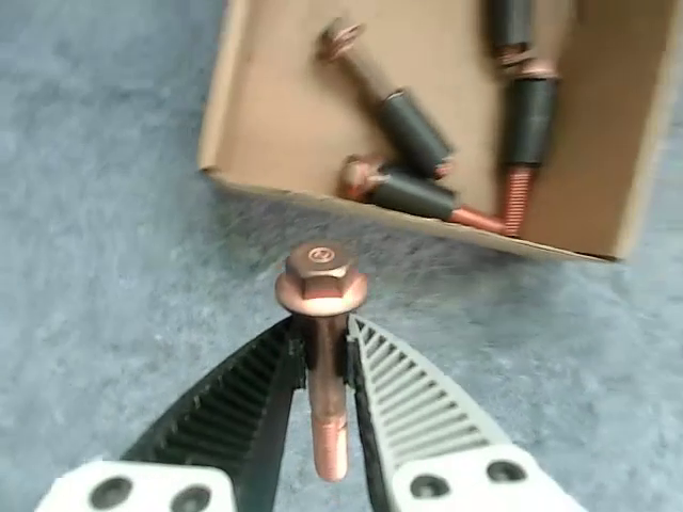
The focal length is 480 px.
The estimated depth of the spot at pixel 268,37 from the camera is 7.8 inches.
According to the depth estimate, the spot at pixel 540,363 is 9.0 inches from the camera.
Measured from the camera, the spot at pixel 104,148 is 7.6 inches away.
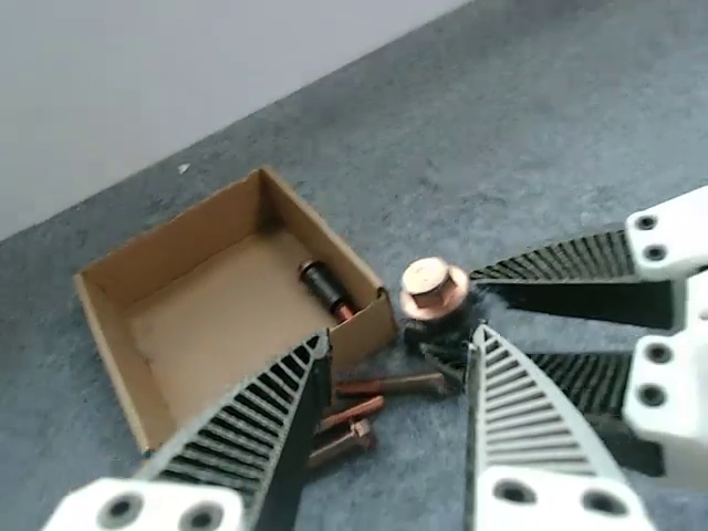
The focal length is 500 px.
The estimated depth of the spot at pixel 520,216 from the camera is 14.0 inches.
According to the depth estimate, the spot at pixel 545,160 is 15.2 inches from the camera.
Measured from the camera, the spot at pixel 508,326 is 12.0 inches away.
